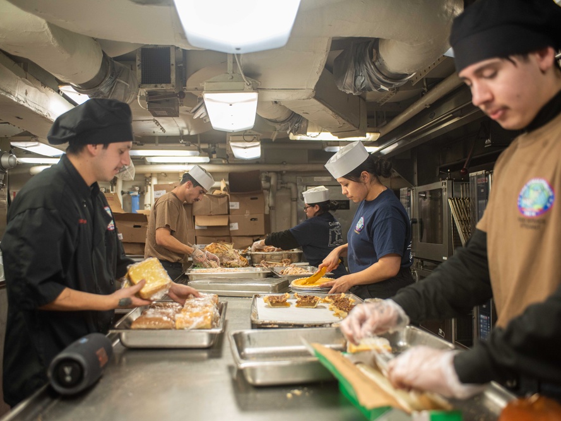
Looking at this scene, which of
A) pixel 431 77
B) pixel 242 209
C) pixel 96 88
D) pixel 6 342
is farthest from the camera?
pixel 242 209

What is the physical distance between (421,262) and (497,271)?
437 centimetres

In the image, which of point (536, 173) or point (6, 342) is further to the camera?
point (6, 342)

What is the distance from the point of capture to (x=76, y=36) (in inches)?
95.2

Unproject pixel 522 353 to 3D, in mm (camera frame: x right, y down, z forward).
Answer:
(495, 293, 800)

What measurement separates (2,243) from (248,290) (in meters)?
1.64

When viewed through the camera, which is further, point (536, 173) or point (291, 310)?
point (291, 310)

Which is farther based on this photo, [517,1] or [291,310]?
[291,310]

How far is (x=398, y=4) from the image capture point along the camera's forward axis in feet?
6.81

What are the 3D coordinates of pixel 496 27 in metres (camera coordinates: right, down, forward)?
(0.57, -0.48, 1.03)

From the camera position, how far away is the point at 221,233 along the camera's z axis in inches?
265

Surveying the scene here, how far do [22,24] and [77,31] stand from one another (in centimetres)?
30

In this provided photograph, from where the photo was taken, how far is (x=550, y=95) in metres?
1.04

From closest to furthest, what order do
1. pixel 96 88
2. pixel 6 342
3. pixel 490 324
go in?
pixel 6 342 < pixel 96 88 < pixel 490 324

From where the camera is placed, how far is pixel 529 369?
793 millimetres

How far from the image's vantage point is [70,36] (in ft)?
7.72

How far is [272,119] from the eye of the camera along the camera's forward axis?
434cm

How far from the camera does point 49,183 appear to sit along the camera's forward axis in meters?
1.48

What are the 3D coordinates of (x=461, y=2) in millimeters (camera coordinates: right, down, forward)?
(1025, -1177, 2200)

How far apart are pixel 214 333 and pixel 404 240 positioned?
140 centimetres

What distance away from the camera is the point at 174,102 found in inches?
124

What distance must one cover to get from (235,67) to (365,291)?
1.80 meters

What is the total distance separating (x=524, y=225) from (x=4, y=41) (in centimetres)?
270
